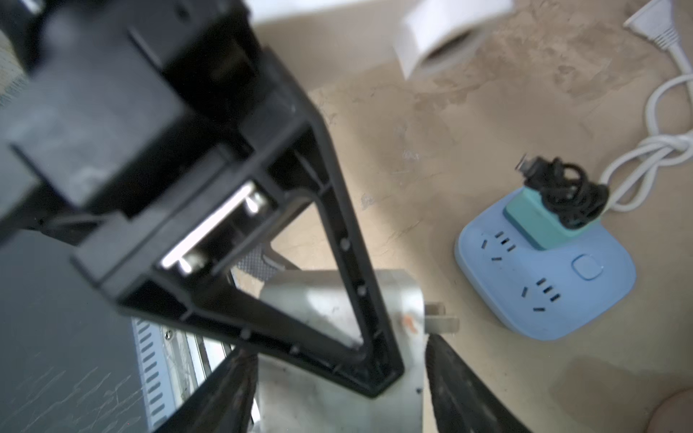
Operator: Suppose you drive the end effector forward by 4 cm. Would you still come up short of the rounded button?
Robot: yes
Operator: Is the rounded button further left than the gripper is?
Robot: no
